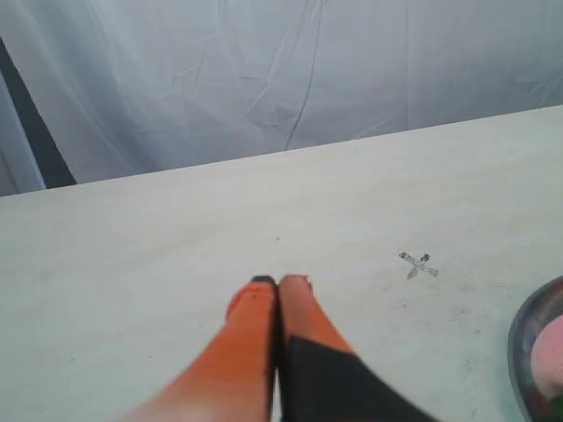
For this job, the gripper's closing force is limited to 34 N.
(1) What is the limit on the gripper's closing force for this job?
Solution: 34 N
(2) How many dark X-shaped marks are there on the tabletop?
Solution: Just one
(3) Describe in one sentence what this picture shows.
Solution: A gripper with orange and dark fingers points over a pale, mostly empty tabletop, with a dark round container holding something pink at the right edge and whitish sheeting behind the table.
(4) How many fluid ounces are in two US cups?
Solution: 16 fluid ounces
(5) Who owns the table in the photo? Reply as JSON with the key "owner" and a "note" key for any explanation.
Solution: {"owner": null, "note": "The photo can't show who owns the table."}
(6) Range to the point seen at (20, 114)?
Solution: Around 91.9 cm.
